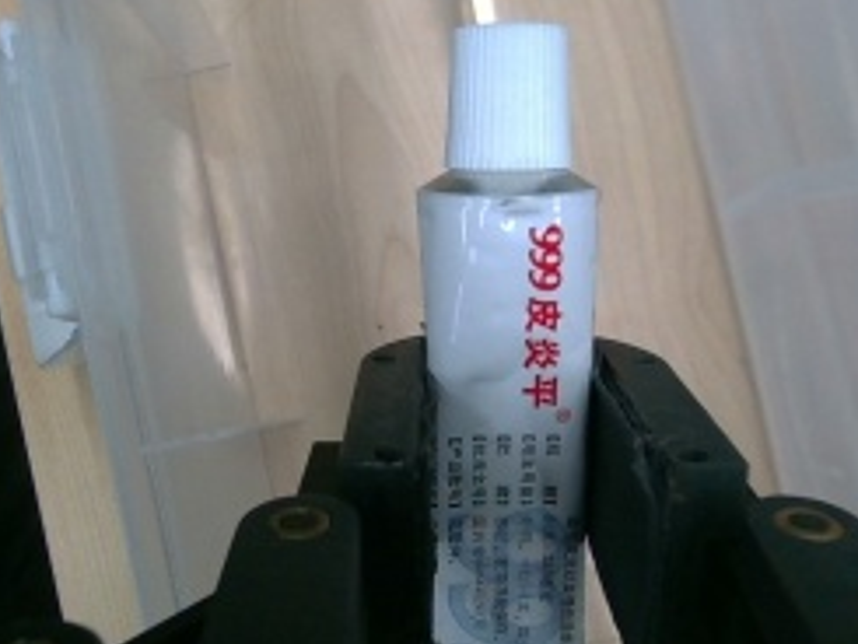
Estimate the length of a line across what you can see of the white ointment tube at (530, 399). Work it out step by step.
Physical span ~ 1.8 cm
Opposite edges: (441, 398), (588, 400)
Span in pixels = sqrt((588 - 441)**2 + (400 - 398)**2) = 147 px
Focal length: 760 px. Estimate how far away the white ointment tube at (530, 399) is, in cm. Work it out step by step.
Depth = focal length * physical span / span in pixels = 760 * 1.8 / 147 = 9.3 cm
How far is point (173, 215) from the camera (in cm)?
24.8
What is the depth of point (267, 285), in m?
0.248
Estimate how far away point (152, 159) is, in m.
0.249
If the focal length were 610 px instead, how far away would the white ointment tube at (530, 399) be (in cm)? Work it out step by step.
Depth = focal length * physical span / span in pixels = 610 * 1.8 / 147 = 7.5 cm
